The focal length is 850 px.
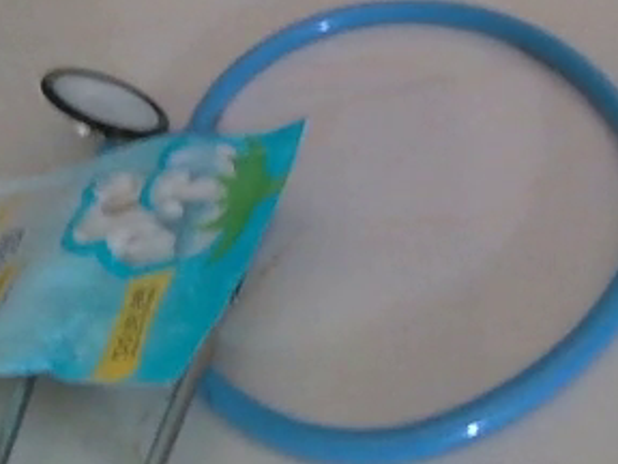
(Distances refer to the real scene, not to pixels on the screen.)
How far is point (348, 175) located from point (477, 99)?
0.054m

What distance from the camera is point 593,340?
8.06 inches

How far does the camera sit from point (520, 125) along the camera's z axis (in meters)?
0.274

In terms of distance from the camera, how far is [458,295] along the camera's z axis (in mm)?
230

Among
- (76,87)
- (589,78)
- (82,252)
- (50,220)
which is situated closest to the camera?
(82,252)

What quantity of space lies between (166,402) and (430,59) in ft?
0.531

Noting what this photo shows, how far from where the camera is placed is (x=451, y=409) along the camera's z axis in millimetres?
202

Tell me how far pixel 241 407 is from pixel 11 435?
0.181 ft

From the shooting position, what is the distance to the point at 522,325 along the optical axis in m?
0.218

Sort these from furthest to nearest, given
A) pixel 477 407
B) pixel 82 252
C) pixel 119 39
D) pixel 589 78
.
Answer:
pixel 119 39 → pixel 589 78 → pixel 82 252 → pixel 477 407

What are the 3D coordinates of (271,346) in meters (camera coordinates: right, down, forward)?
(-0.010, 0.031, 0.231)

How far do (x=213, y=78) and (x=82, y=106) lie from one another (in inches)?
2.28

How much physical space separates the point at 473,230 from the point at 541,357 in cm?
4.9

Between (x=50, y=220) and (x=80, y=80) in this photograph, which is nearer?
(x=50, y=220)

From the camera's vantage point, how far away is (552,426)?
19.7 cm

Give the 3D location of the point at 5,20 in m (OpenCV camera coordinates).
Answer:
(-0.145, -0.101, 0.403)

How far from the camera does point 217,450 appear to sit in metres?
0.212

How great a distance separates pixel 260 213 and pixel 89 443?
2.86 inches

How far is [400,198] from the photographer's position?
261 mm

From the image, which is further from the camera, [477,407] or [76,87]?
[76,87]

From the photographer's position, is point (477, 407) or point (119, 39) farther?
point (119, 39)

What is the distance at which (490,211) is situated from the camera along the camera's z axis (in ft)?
0.817

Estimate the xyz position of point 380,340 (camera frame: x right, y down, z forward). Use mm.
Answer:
(19, 28, 225)
